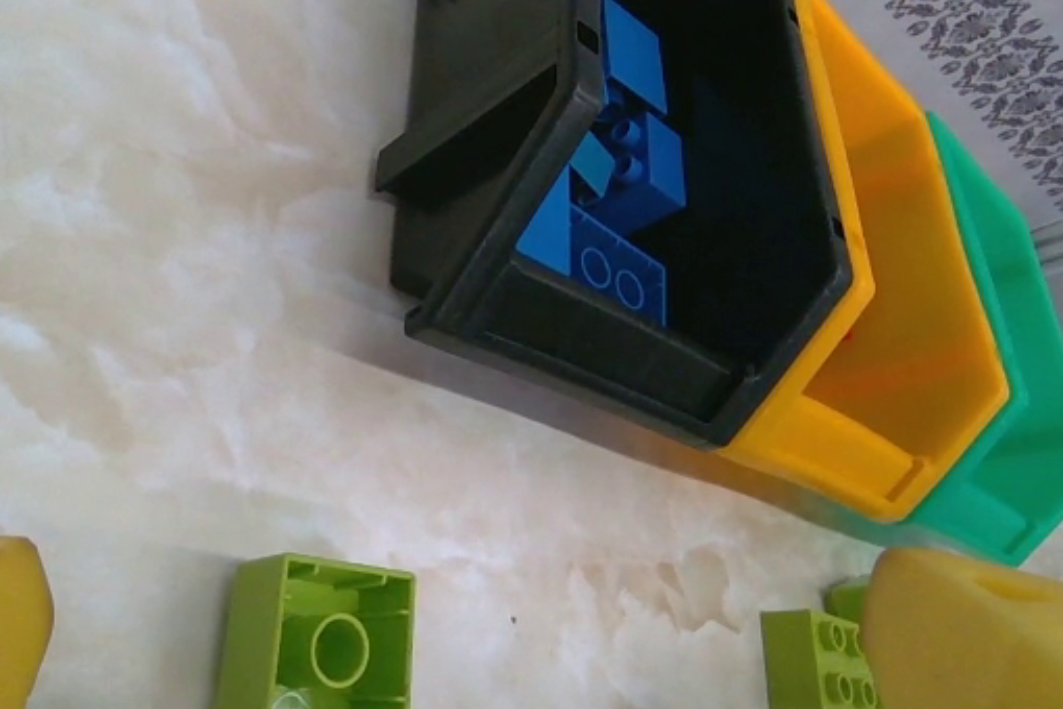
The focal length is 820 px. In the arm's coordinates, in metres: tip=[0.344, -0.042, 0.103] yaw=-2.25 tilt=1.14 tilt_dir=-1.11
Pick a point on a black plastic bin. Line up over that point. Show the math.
Black plastic bin: at (495, 199)
Where the gripper would land: (132, 643)
Error right in the picture: about 0.040 m
Error up in the picture: about 0.090 m
Picture right, in the arm's axes = (cos(yaw), sin(yaw)) = (cos(-2.25), sin(-2.25)) = (-0.628, -0.778)
Picture up, in the arm's axes = (-sin(yaw), cos(yaw)) = (0.778, -0.628)
Move = error right * picture right + error up * picture up = 0.040 * (-0.628, -0.778) + 0.090 * (0.778, -0.628) = (0.045, -0.088) m
Target = tip + move = (0.344, -0.042) + (0.045, -0.088) = (0.389, -0.130) m
Distance to move = sqrt(0.045^2 + (-0.088)^2) = 0.099 m
Lined up already (within 0.02 m)? 0.099 >= 0.02, so no
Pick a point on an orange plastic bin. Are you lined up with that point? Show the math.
Orange plastic bin: at (888, 280)
Where the gripper would land: (132, 643)
Error right in the picture: about 0.270 m
Error up in the picture: about 0.158 m
Picture right, in the arm's axes = (cos(yaw), sin(yaw)) = (cos(-2.25), sin(-2.25)) = (-0.628, -0.778)
Picture up, in the arm's axes = (-sin(yaw), cos(yaw)) = (0.778, -0.628)
Move = error right * picture right + error up * picture up = 0.270 * (-0.628, -0.778) + 0.158 * (0.778, -0.628) = (-0.047, -0.309) m
Target = tip + move = (0.344, -0.042) + (-0.047, -0.309) = (0.297, -0.351) m
Distance to move = sqrt((-0.047)^2 + (-0.309)^2) = 0.313 m
Lined up (within 0.02 m)? 0.313 >= 0.02, so no
